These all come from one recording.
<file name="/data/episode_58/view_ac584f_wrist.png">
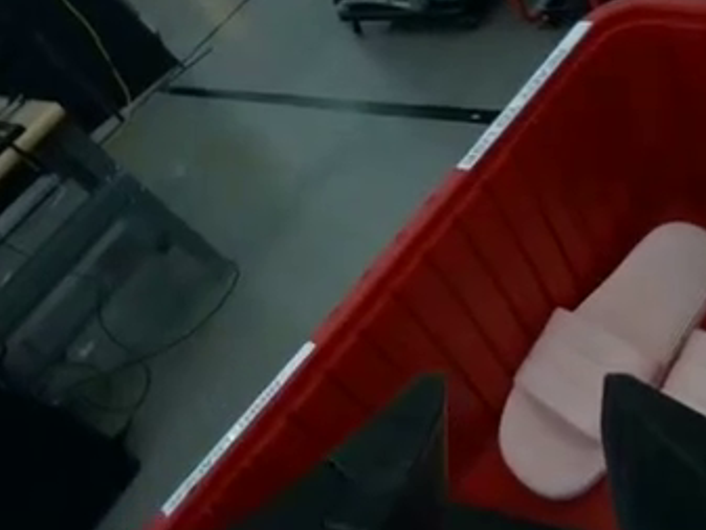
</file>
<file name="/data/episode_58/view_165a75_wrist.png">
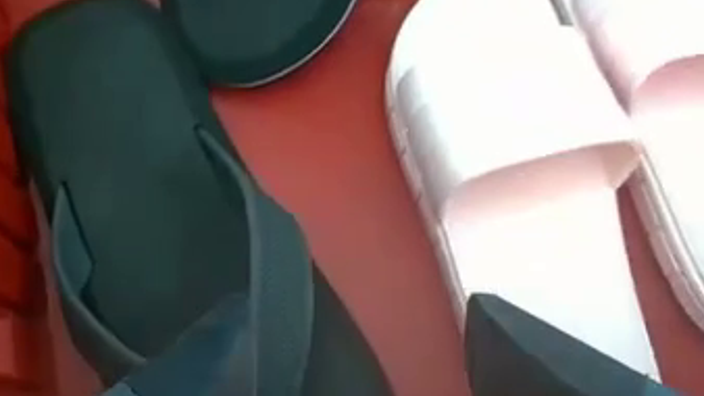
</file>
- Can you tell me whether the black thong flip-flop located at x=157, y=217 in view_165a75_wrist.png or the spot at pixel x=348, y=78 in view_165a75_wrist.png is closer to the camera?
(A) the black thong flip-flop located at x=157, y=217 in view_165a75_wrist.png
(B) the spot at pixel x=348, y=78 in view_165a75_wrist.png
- A
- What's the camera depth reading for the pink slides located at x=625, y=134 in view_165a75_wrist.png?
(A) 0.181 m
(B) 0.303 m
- B
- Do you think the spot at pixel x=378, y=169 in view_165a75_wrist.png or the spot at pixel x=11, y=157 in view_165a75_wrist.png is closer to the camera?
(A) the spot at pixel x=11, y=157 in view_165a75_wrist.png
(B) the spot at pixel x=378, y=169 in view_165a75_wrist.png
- A
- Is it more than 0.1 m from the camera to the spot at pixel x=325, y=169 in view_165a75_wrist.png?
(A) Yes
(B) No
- A
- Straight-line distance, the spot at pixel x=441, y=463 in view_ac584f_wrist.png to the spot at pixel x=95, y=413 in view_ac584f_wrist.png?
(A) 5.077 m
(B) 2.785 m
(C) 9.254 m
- B
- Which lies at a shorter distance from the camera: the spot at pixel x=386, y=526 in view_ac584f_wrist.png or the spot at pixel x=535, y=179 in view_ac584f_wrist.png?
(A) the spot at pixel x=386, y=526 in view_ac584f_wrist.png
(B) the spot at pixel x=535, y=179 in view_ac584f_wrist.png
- A
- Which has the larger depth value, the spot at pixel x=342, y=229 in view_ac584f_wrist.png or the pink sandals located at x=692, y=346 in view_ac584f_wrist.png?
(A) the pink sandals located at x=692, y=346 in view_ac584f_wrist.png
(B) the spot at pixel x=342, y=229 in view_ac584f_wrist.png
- B
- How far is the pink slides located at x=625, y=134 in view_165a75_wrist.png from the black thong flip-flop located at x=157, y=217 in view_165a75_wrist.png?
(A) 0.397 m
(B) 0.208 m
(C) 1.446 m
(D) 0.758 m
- B
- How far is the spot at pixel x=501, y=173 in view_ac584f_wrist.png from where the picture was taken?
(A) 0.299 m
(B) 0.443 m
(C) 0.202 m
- B
